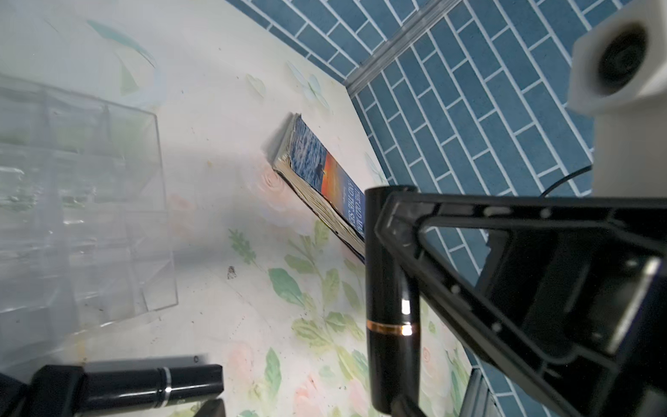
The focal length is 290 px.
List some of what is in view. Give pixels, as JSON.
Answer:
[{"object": "black lipstick", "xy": [391, 301]}]

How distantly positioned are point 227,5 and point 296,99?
0.16m

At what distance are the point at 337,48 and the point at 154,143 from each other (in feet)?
1.75

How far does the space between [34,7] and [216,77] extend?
0.530 ft

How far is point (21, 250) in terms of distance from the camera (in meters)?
0.14

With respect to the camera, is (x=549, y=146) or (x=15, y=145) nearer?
(x=15, y=145)

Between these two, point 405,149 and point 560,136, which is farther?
point 405,149

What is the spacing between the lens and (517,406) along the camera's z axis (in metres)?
0.58

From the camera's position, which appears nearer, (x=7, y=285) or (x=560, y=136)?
(x=7, y=285)

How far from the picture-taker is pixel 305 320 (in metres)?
0.28

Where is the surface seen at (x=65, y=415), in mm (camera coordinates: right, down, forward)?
(-122, 88, 112)

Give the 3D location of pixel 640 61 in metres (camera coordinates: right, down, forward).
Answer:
(0.106, -0.047, 0.117)

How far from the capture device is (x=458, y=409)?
1.552 ft

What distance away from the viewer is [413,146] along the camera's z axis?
734 millimetres

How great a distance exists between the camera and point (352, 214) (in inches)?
16.38

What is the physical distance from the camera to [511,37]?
0.64 meters

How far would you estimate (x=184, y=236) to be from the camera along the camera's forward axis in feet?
0.71

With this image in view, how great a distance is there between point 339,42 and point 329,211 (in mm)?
434
